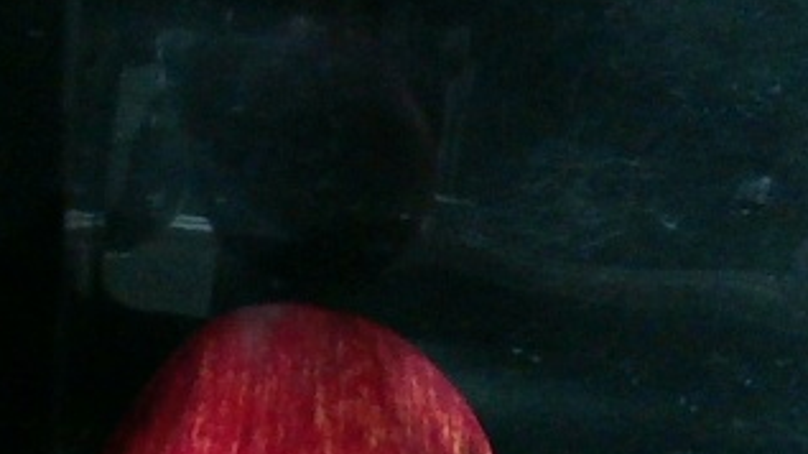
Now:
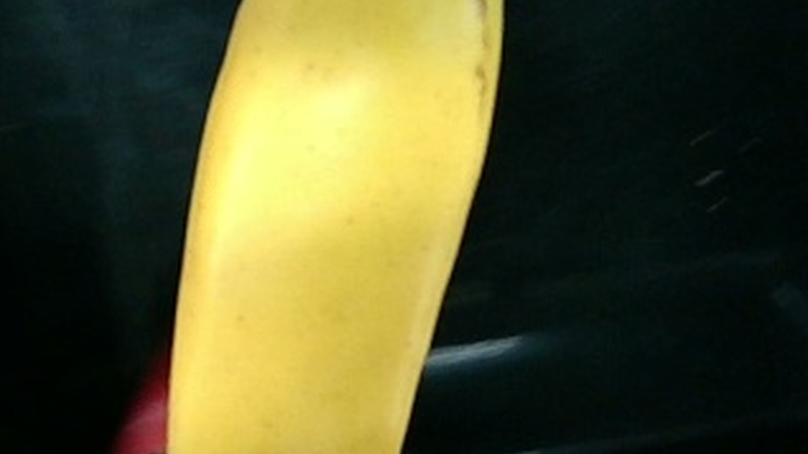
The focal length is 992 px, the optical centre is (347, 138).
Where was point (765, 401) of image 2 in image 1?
out of view
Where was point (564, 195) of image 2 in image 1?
out of view
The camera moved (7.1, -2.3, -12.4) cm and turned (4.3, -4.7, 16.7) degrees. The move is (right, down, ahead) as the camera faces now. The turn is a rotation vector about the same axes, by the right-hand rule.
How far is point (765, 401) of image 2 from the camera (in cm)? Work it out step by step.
Match in image 1: out of view, so can't triangulate
Depth ≈ 36.6 cm
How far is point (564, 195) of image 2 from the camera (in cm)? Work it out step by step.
Match in image 1: out of view, so can't triangulate
Depth ≈ 33.5 cm
